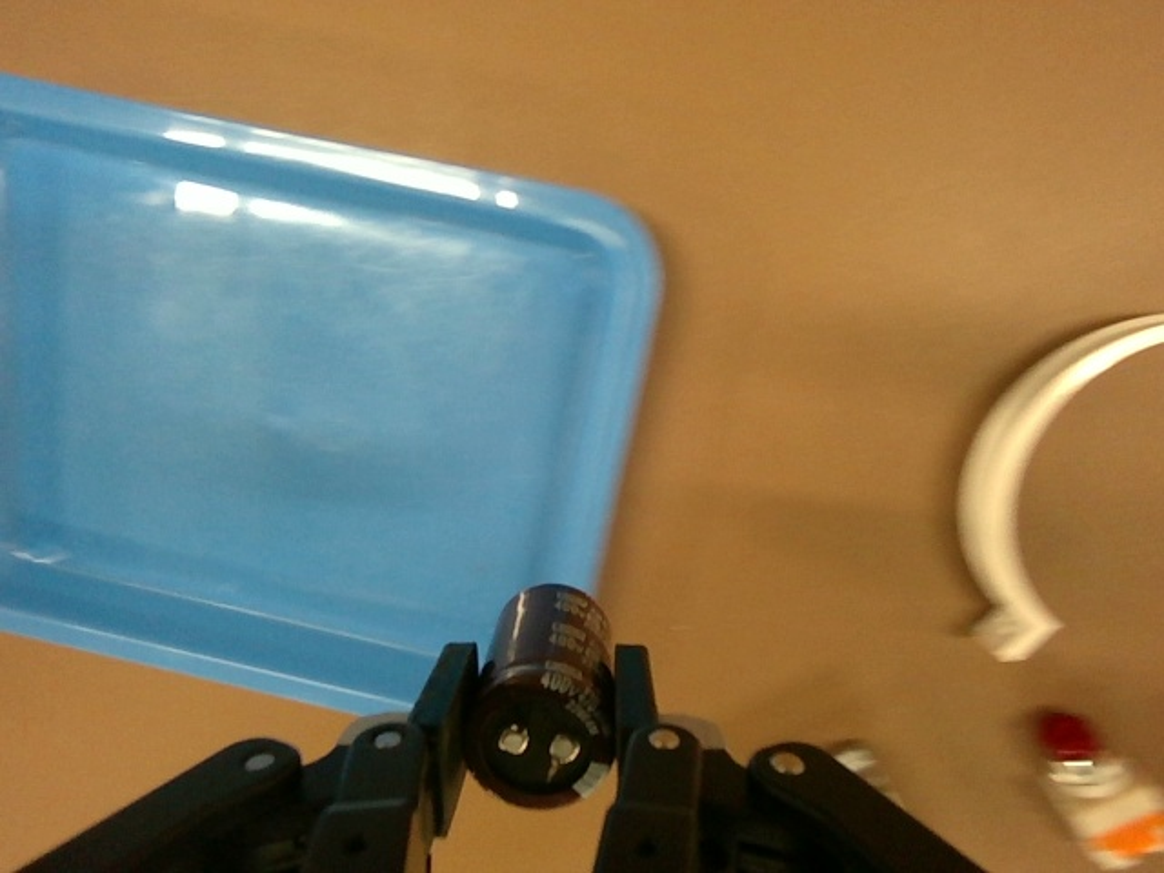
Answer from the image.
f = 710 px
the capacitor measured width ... 3 cm
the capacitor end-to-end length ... 5 cm
